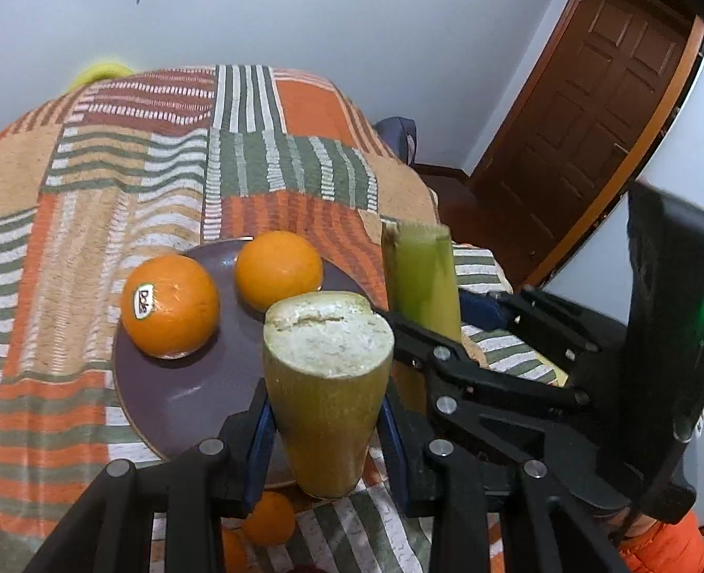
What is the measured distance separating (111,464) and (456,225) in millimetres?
1829

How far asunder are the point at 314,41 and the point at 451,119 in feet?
3.275

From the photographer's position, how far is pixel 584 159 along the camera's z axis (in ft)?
4.398

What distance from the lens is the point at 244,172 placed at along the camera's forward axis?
0.324 m

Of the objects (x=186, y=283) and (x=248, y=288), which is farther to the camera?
(x=248, y=288)

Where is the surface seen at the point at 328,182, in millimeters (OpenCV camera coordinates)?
(-27, -123, 363)

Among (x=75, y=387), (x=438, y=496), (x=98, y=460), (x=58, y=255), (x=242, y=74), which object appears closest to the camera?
(x=438, y=496)

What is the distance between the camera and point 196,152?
305 millimetres

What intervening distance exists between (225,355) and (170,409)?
55 millimetres

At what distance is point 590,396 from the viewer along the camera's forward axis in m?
0.092

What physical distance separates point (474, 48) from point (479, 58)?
8.5 centimetres

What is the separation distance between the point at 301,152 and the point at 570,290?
3.873 feet

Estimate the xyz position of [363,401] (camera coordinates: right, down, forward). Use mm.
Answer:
(4, 31, 83)

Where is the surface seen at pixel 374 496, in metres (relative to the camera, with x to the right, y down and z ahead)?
(0.016, 0.130, 0.169)

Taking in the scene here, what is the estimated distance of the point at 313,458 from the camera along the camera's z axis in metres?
0.099

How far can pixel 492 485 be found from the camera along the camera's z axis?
6.2 centimetres

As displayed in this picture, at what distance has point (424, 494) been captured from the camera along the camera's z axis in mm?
61

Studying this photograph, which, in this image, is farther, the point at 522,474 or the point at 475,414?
the point at 475,414

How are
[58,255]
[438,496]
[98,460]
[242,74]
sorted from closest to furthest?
1. [438,496]
2. [98,460]
3. [58,255]
4. [242,74]

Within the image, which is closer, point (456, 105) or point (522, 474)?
point (522, 474)

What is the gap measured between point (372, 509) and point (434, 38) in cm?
168.9

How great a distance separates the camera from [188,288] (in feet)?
0.563

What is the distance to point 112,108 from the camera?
0.270 metres
